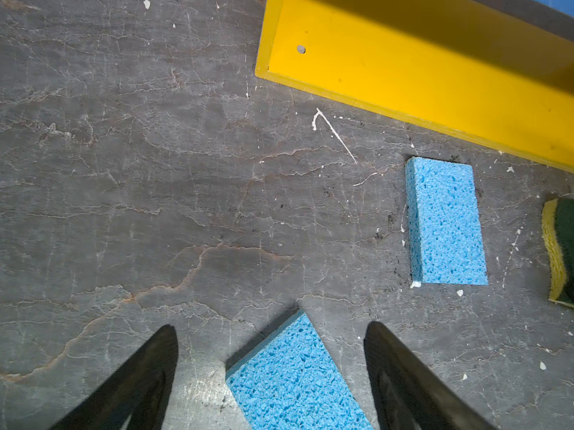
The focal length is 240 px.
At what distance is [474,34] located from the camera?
32.1cm

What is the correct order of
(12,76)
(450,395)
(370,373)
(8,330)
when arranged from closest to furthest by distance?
(450,395) → (370,373) → (8,330) → (12,76)

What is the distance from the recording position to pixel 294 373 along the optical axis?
0.19 m

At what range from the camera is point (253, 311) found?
207mm

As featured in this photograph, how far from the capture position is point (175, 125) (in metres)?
0.21

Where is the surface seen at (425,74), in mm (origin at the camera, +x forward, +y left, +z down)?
(289, -163, -156)

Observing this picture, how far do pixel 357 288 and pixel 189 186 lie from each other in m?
0.18

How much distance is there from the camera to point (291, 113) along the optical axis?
0.816 ft

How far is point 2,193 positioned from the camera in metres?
0.17

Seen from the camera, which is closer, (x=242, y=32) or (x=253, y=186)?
(x=253, y=186)

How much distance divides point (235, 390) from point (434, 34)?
16.47 inches

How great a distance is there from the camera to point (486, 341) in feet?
0.86

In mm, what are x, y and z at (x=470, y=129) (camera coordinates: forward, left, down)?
(293, -213, -94)

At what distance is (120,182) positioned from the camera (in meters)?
0.20

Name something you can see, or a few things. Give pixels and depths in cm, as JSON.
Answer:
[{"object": "grey veined stone floor", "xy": [115, 186], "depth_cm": 19.4}, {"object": "yellow wooden shelf", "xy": [413, 67], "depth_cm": 28.6}]

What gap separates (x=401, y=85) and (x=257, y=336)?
290mm

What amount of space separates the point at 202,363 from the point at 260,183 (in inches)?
5.87
